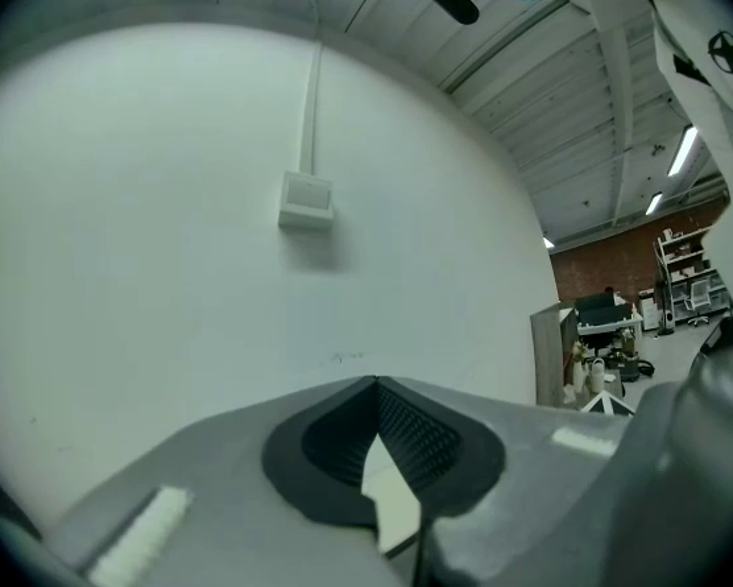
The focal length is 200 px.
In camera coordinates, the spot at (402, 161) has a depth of 488 mm.
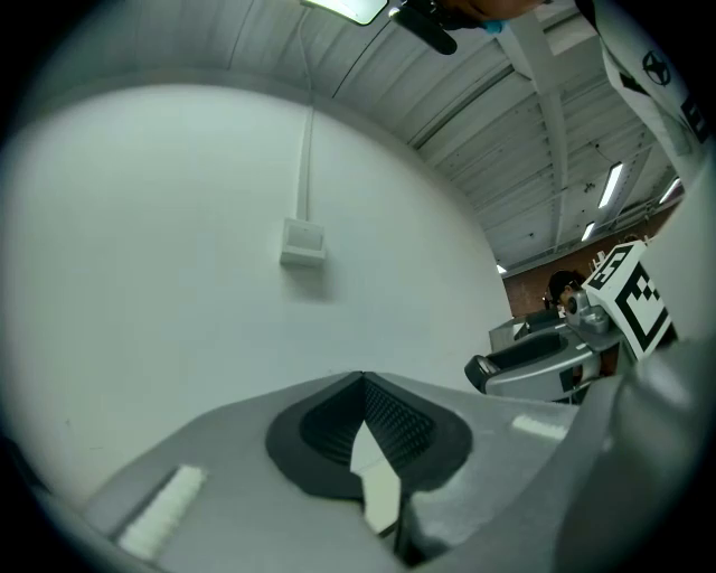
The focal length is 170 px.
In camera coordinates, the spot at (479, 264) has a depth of 1074 mm.
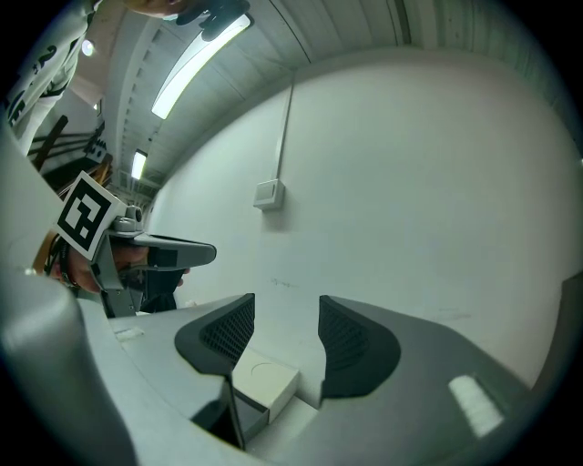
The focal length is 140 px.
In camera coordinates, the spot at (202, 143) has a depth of 1167 mm.
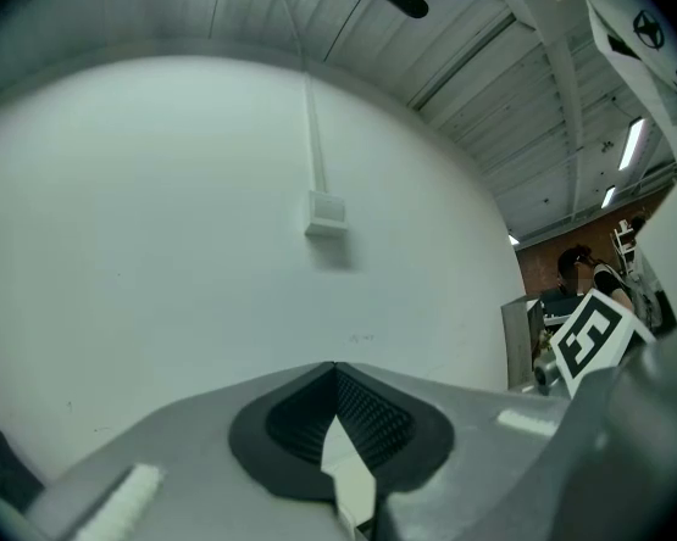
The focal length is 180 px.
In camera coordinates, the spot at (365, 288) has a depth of 401 mm.
